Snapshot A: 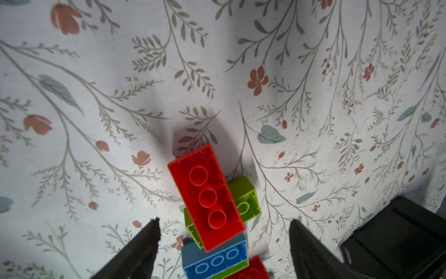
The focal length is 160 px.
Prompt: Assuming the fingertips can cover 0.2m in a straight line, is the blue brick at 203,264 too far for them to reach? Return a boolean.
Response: false

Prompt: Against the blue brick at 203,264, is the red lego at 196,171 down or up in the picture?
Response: up

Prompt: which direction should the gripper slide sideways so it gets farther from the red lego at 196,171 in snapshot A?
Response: right

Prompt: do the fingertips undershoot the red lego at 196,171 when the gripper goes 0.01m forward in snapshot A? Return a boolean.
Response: true

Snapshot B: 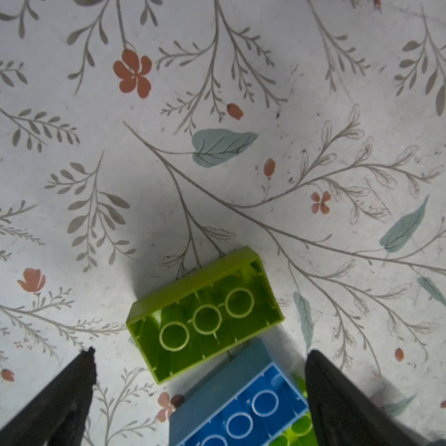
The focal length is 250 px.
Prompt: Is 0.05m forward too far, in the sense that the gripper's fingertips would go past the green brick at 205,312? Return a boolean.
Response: true

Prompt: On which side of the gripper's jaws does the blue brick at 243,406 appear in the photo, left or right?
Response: right

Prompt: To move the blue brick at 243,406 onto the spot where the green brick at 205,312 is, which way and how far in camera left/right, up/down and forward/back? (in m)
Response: left: 0.02m; up: 0.04m; back: 0.01m

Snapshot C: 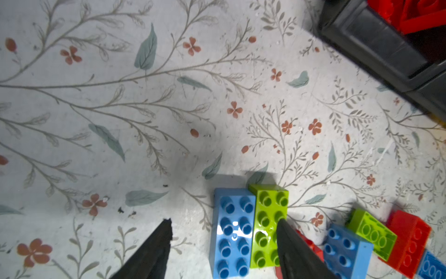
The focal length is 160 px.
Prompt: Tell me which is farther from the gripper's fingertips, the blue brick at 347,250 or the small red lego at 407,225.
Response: the small red lego

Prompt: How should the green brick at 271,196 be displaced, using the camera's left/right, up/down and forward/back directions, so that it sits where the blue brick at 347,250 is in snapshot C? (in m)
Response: right: 0.08m; down: 0.06m; forward: 0.02m

